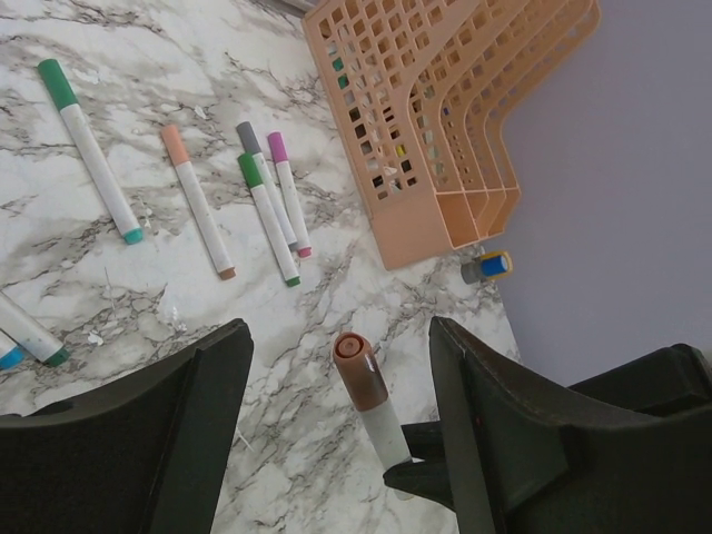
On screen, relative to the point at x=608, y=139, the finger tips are lower.
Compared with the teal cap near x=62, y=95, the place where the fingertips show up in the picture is lower.
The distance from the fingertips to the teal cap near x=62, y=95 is 254 mm.
